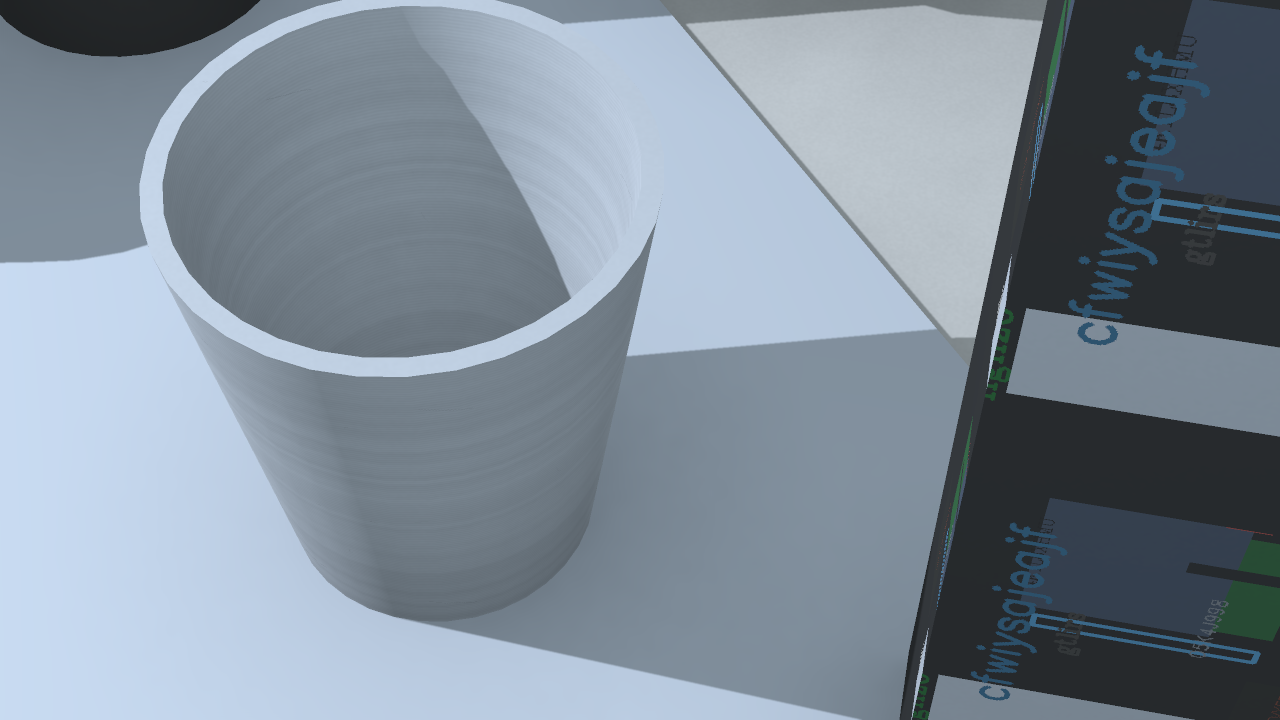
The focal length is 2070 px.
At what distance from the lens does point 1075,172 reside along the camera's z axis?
0.181 meters

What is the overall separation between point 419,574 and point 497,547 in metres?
0.013

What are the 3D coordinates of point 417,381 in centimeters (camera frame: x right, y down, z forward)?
(-2.7, 0.3, 25.4)

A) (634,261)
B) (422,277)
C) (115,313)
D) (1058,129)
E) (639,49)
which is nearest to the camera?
(1058,129)

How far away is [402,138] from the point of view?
309 millimetres

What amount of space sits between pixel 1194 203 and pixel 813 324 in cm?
17.6

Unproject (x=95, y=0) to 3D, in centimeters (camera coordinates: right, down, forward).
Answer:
(-10.1, -6.7, 38.4)

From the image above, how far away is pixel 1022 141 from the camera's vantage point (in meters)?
0.215

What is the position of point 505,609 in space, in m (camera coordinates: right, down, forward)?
(-0.021, 0.039, 0.321)

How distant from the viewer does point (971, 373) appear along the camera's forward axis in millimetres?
249

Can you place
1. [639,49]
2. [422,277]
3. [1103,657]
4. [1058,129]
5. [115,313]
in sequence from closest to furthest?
[1058,129] < [1103,657] < [422,277] < [115,313] < [639,49]

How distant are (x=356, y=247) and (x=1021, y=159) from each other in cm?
13.7

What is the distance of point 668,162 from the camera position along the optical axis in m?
0.379

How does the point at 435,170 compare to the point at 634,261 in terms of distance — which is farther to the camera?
the point at 435,170

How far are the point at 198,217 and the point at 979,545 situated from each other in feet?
0.397

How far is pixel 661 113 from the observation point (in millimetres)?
386

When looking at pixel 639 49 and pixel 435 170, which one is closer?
pixel 435 170

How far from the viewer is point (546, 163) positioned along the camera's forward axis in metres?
0.305

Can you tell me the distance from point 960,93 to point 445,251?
0.389 ft

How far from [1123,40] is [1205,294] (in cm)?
3.2

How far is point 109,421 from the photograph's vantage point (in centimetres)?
34.2

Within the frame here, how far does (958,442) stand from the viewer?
25.5 cm
